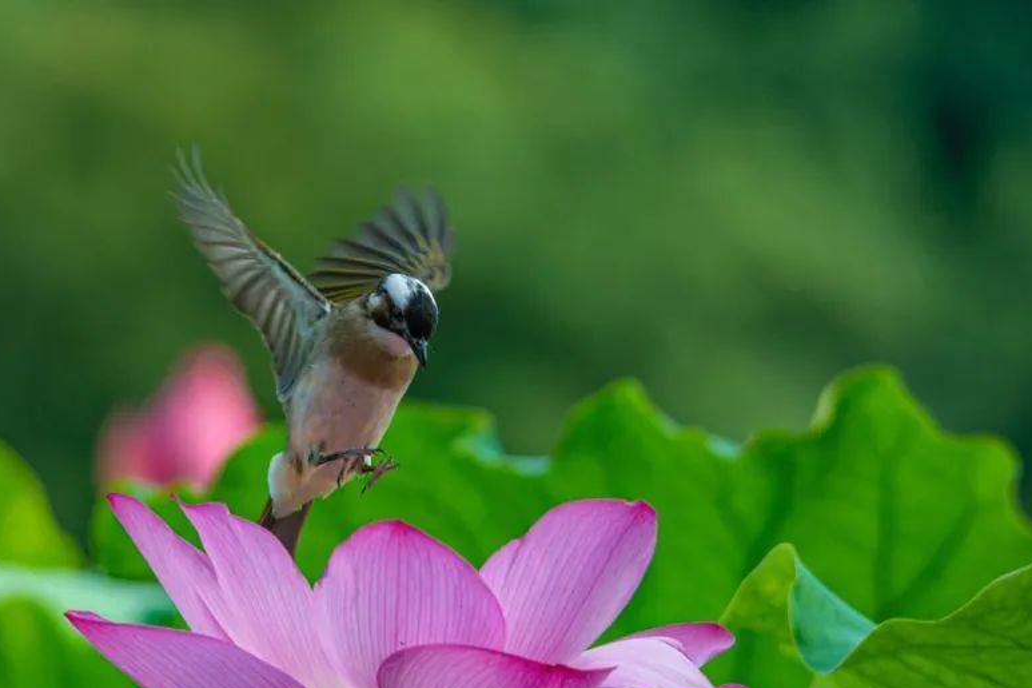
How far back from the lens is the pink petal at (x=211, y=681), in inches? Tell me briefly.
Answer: The pink petal at (x=211, y=681) has a depth from the camera of 42.3 inches.
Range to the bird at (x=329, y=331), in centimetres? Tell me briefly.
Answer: The depth of the bird at (x=329, y=331) is 131.3 centimetres.
